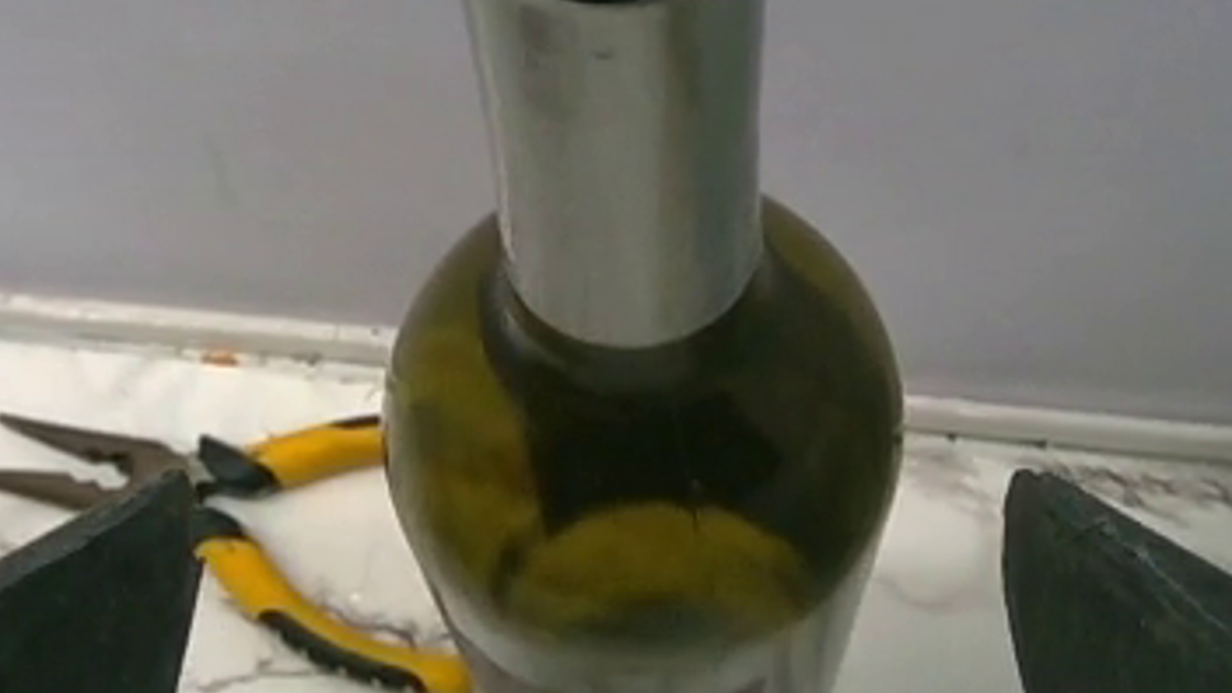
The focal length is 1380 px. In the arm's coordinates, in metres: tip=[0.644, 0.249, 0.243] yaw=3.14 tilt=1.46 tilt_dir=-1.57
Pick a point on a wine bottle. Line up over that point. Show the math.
Wine bottle: at (642, 376)
Where the gripper would land: (616, 669)
Gap right in the image ≈ 0.005 m
Gap up in the image ≈ 0.017 m
Image right, in the arm's axes = (cos(yaw), sin(yaw)) = (cos(3.14), sin(3.14)) = (-1.000, 0.002)
Image up, in the arm's axes = (-sin(yaw), cos(yaw)) = (-0.002, -1.000)
Move = gap right × image right + gap up × image up = 0.005 × (-1.000, 0.002) + 0.017 × (-0.002, -1.000) = (-0.005, -0.017) m
Goal = tip + move = (0.644, 0.249) + (-0.005, -0.017) = (0.639, 0.232) m
Length of the move = √((-0.005)² + (-0.017)²) = 0.018 m
Lined up to begin with (within 0.02 m)? 0.018 < 0.02, so yes
